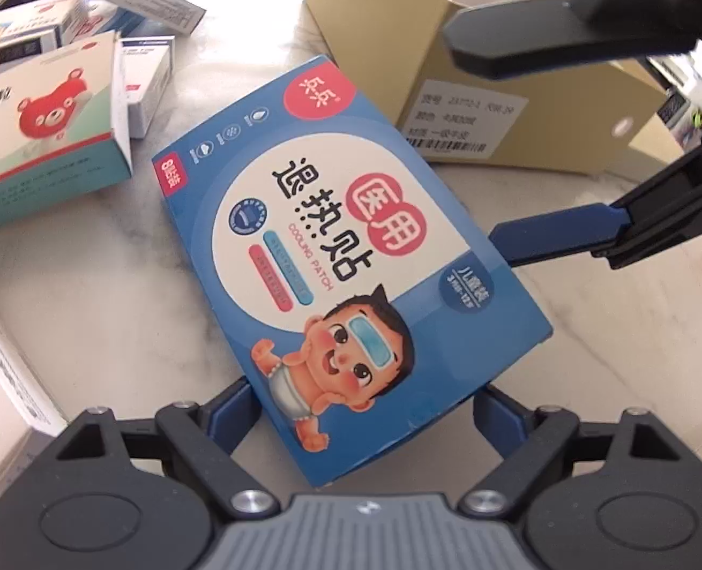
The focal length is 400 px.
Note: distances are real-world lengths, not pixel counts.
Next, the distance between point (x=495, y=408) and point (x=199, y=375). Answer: 11.6cm
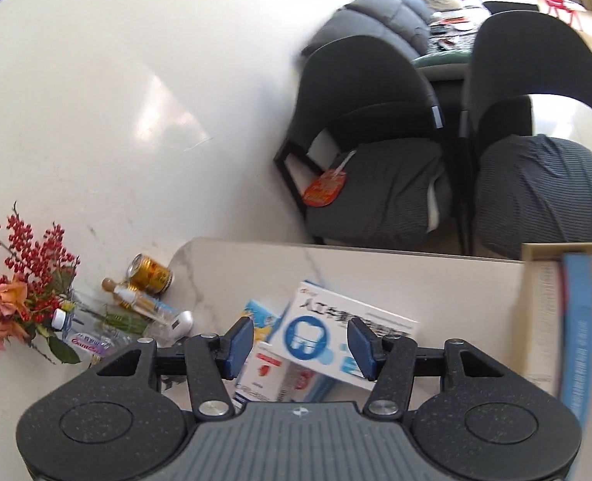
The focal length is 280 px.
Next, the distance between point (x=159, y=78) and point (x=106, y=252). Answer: 43.4cm
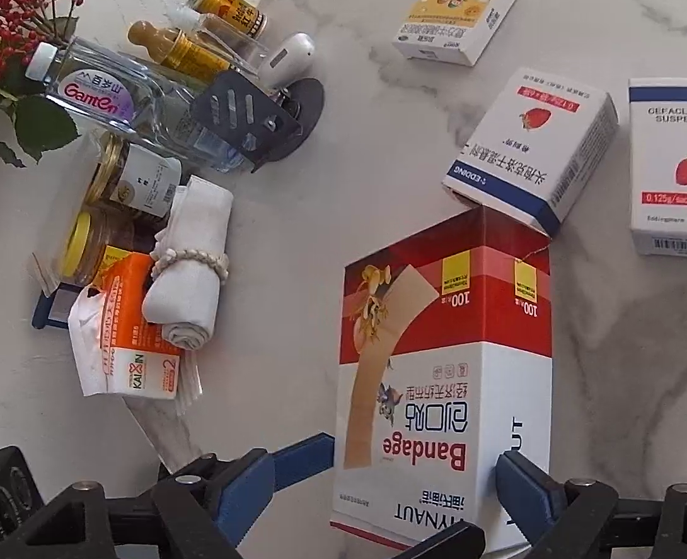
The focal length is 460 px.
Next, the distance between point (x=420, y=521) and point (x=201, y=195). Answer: 33.5cm
